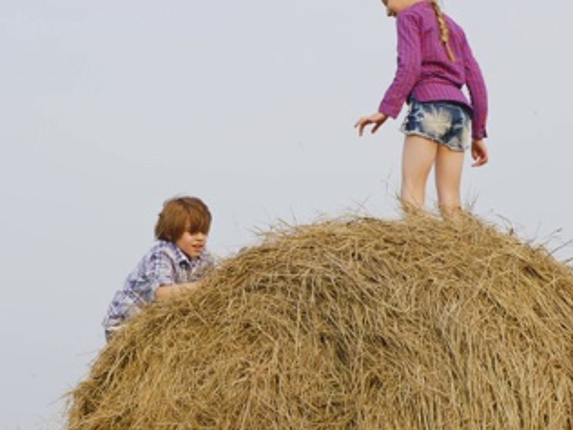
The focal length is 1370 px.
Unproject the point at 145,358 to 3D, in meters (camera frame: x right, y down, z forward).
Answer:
(-0.67, 0.68, 6.45)

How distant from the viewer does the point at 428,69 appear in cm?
750

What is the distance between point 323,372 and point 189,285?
1014 mm

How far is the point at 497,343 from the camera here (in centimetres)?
568

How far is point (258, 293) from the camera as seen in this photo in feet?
20.8

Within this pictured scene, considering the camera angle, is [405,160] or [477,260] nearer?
[477,260]

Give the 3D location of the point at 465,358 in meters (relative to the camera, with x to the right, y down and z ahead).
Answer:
(0.73, 0.59, 5.61)

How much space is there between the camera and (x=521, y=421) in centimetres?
549

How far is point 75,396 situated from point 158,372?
0.50 m

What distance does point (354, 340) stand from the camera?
590cm

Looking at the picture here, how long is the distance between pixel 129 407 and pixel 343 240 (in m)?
1.25

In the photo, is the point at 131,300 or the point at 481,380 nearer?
the point at 481,380

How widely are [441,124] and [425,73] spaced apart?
30cm

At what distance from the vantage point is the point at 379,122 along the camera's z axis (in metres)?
7.36

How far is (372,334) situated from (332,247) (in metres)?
0.60

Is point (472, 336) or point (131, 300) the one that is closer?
point (472, 336)

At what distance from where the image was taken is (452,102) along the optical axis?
750cm

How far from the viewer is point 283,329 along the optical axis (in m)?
6.15

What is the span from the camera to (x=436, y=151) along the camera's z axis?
7465 mm

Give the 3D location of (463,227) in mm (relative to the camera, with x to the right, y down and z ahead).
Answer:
(817, 59, 6362)

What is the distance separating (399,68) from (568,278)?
1724mm
